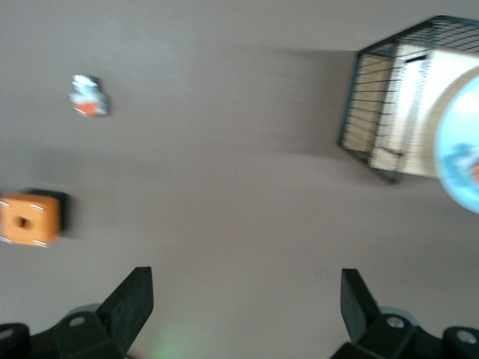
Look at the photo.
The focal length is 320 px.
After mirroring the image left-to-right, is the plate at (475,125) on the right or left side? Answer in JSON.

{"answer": "left"}

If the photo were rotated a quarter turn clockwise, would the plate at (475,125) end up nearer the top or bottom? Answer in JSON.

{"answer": "bottom"}

